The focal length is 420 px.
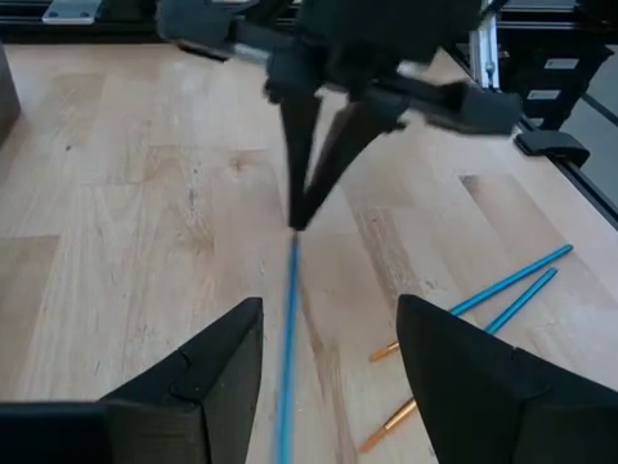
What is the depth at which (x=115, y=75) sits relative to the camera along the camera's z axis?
391 mm

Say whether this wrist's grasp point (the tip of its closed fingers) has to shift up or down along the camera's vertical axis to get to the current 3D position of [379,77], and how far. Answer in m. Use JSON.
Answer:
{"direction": "up", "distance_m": 0.096}

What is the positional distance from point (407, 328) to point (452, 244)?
191 millimetres

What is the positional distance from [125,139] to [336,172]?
19.0 cm

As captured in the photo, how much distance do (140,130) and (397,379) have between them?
0.27m

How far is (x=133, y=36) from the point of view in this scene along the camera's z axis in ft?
1.43

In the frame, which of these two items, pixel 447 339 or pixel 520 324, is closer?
pixel 447 339

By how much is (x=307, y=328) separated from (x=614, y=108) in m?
2.48

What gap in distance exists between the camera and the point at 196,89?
385 millimetres

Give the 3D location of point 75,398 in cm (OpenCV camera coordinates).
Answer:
(-10.6, 7.6, 18.3)

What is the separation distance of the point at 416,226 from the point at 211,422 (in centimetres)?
24.0

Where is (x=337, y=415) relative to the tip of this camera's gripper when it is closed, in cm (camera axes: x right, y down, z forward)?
(0.8, 6.4, 8.1)

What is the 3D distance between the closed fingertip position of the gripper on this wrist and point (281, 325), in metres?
0.12

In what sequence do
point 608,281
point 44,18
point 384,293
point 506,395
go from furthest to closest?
point 44,18
point 608,281
point 384,293
point 506,395

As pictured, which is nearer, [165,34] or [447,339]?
[447,339]

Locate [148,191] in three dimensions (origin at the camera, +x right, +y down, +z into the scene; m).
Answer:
(-0.111, -0.028, 0.283)

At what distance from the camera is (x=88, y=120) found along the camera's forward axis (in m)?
0.33

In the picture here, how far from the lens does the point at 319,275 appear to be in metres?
0.25

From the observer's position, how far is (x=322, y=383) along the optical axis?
0.20 m

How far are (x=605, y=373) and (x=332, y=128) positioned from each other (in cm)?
19.0

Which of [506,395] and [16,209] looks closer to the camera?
[506,395]

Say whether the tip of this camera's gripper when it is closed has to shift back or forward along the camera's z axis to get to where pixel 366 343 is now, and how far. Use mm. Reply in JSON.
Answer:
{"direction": "forward", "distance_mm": 109}

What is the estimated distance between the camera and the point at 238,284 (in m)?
0.24

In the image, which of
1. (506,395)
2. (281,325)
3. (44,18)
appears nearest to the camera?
(506,395)

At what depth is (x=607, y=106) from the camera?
6.919ft

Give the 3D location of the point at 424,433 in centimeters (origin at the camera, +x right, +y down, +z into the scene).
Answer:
(5.2, 9.1, 18.9)

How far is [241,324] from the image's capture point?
0.282ft
